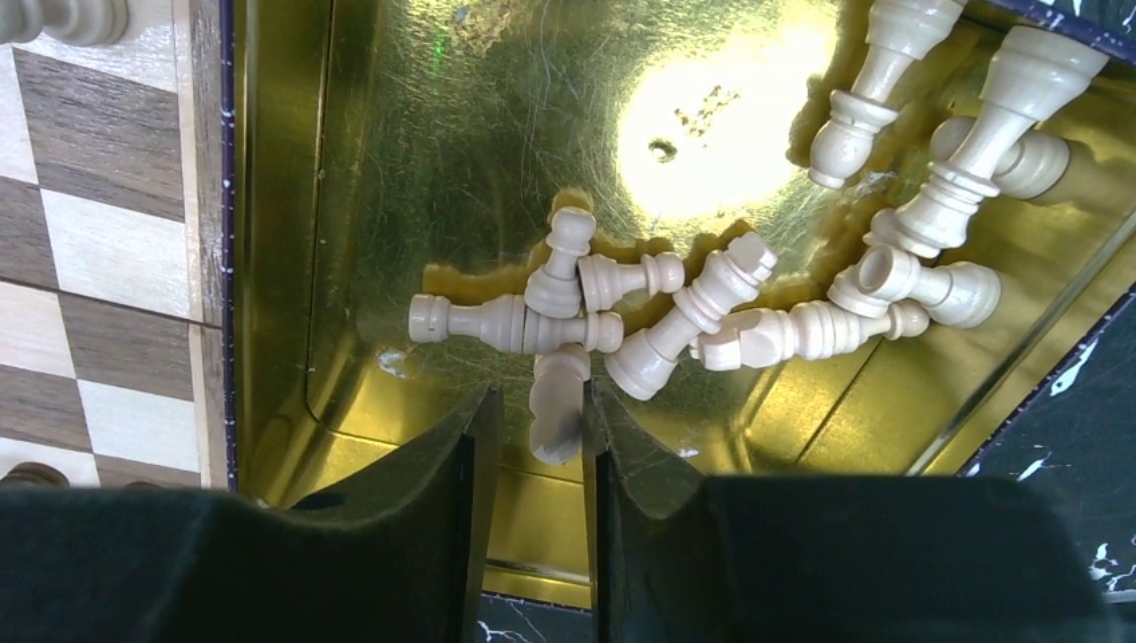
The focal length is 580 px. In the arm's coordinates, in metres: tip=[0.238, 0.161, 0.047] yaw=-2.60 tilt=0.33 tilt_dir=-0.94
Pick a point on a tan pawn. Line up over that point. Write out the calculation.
Tan pawn: at (817, 331)
Spot straight below the gripper: (539, 383)
Gap right in the picture ~ 0.076 m
Gap up in the picture ~ 0.009 m
Picture right, in the arm's axes = (cos(yaw), sin(yaw)) = (cos(-2.60), sin(-2.60)) = (-0.857, -0.516)
Picture up, in the arm's axes = (-sin(yaw), cos(yaw)) = (0.516, -0.857)
Move = gap right * picture right + gap up * picture up = 0.076 * (-0.857, -0.516) + 0.009 * (0.516, -0.857) = (-0.060, -0.047) m
Target = tip + move = (0.238, 0.161) + (-0.060, -0.047) = (0.178, 0.114) m
Distance to move = sqrt((-0.060)**2 + (-0.047)**2) = 0.076 m
Lined up before the move (within 0.02 m)? 0.076 >= 0.02, so no
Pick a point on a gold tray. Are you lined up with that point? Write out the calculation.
Gold tray: at (436, 110)
Spot straight below the gripper: (539, 383)
Gap right in the picture ~ -0.024 m
Gap up in the picture ~ 0.065 m
Picture right, in the arm's axes = (cos(yaw), sin(yaw)) = (cos(-2.60), sin(-2.60)) = (-0.857, -0.516)
Picture up, in the arm's axes = (-sin(yaw), cos(yaw)) = (0.516, -0.857)
Move = gap right * picture right + gap up * picture up = -0.024 * (-0.857, -0.516) + 0.065 * (0.516, -0.857) = (0.054, -0.043) m
Target = tip + move = (0.238, 0.161) + (0.054, -0.043) = (0.292, 0.118) m
Distance to move = sqrt(0.054**2 + (-0.043)**2) = 0.069 m
Lined up (within 0.02 m)? 0.069 >= 0.02, so no
